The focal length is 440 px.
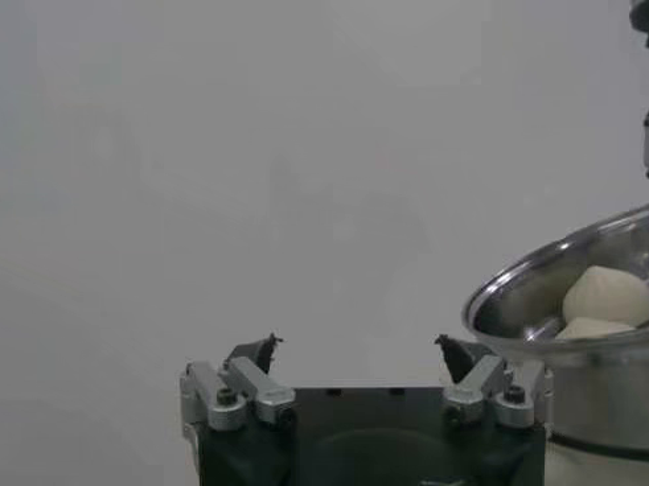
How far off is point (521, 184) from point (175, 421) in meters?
0.570

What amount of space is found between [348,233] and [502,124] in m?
0.256

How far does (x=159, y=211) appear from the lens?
0.577 meters

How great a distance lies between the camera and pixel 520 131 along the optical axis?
1.915 ft

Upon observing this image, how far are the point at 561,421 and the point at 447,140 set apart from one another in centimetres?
40.8

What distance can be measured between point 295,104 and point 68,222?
0.337 meters

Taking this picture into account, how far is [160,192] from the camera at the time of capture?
576 mm

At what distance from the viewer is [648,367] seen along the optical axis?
0.215 metres

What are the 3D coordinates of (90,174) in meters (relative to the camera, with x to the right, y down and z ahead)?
(-0.306, -0.089, 0.574)

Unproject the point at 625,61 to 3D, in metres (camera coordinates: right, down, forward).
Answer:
(0.421, -0.254, 0.591)

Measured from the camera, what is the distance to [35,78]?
567mm

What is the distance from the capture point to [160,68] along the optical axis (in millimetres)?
569

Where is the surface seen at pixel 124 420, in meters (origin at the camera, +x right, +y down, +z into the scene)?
(-0.269, 0.239, 0.588)

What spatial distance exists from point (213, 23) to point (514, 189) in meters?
0.458

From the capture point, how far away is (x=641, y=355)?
215mm

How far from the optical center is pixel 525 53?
0.581 meters

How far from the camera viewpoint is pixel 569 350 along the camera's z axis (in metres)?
0.234

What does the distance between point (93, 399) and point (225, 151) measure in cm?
37.7
